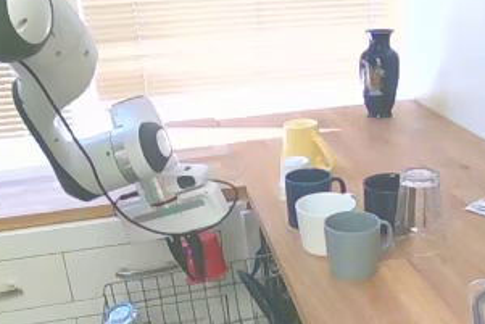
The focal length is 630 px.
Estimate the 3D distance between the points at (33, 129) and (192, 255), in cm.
38.5
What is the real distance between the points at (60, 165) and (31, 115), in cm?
11.8
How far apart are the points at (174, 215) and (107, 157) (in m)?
0.19
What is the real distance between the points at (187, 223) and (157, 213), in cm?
5.9
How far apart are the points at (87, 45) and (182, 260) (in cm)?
48.5
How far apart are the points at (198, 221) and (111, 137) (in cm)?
22.9
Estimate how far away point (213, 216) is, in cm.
112.9
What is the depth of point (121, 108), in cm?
104.9
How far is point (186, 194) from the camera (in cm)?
111.2
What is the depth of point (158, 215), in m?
1.15
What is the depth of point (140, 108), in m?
1.06
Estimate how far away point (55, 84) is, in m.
0.81
